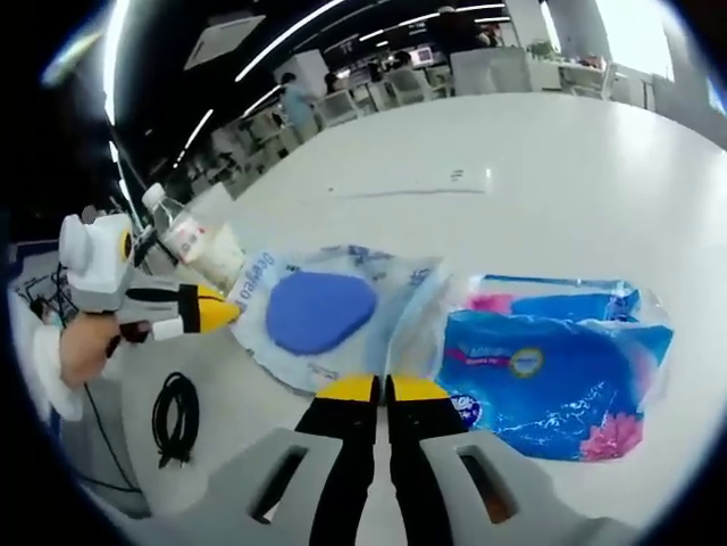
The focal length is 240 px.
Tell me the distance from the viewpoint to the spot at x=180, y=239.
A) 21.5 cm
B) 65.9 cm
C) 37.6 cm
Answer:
A
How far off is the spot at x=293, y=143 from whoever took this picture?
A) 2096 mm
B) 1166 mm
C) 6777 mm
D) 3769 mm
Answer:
D
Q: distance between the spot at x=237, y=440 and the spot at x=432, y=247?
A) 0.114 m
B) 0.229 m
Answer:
B
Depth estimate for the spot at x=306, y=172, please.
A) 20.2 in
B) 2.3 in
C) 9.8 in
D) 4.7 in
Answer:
A
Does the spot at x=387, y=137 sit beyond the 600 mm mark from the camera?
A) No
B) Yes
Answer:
A
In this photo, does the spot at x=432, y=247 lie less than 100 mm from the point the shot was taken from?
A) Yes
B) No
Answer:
B
